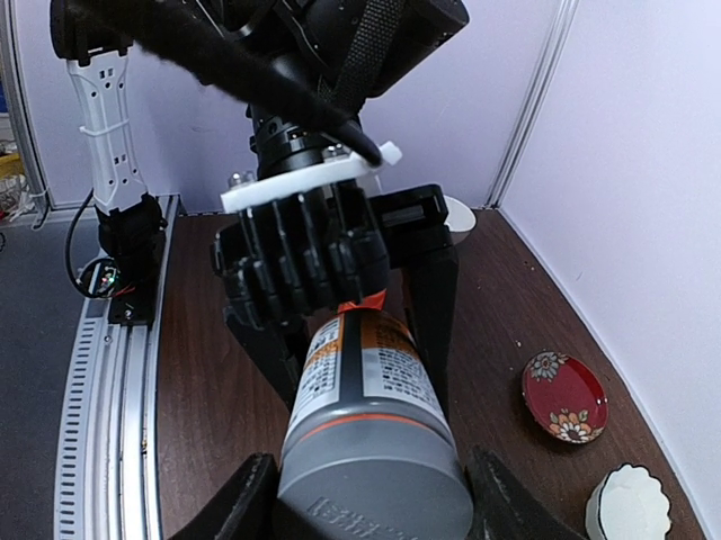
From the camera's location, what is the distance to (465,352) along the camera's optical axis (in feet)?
1.768

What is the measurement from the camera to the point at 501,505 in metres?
0.066

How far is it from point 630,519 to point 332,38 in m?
0.604

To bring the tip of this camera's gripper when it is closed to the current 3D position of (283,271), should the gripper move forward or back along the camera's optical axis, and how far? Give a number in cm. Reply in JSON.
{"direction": "back", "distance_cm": 2.0}

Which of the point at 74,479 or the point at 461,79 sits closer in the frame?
the point at 74,479

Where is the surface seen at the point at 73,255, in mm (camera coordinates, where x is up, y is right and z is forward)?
(19, -495, 517)

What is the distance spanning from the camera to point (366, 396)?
103 millimetres

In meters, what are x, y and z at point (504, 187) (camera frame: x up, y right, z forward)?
(0.194, 0.335, 0.874)

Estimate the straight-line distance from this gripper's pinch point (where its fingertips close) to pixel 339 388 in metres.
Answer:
0.027

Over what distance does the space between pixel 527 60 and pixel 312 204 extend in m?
0.813

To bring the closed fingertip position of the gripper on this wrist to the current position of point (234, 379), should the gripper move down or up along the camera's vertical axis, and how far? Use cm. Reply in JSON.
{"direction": "down", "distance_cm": 8.4}

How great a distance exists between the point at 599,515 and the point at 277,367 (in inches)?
17.21

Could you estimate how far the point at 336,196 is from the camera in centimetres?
8.1

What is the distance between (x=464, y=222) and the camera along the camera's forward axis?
27.43 inches

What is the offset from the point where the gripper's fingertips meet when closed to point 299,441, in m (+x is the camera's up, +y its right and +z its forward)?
(0.008, -0.019, 0.002)

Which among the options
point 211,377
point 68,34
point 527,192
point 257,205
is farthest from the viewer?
point 527,192

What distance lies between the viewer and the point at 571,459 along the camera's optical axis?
0.426m

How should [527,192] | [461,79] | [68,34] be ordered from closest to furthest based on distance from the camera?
[68,34], [461,79], [527,192]

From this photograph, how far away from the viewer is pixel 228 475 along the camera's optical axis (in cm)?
35.2

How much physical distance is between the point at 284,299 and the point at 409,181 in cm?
77.6

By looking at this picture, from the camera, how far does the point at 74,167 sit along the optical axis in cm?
55.8

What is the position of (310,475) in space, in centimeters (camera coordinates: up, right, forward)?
(-4.8, -1.3, 7.9)

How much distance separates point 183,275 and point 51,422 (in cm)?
29.8

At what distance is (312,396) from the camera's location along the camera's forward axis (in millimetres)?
111

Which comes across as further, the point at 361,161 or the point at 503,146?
the point at 503,146

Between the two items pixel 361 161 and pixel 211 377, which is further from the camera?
pixel 211 377

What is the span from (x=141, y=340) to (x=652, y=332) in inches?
30.97
